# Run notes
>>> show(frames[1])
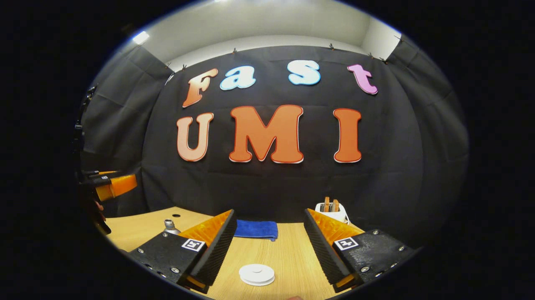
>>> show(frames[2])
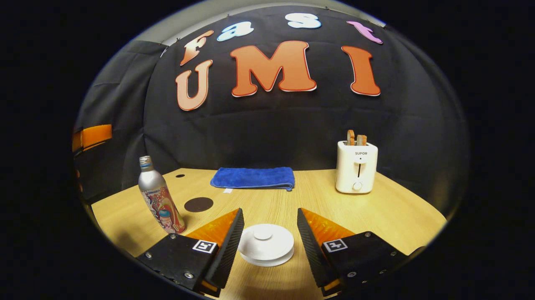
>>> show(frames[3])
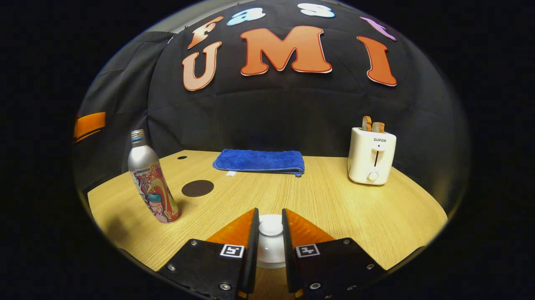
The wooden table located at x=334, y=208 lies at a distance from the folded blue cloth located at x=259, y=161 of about 0.32 m.
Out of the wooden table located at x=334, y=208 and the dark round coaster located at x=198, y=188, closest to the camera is the wooden table.
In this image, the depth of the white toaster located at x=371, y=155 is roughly 0.26 m.
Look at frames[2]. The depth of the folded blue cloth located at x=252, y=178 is 0.52 m.
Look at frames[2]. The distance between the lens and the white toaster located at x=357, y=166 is 0.31 m.
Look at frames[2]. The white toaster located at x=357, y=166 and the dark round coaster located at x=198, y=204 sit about 0.48 m from each other.
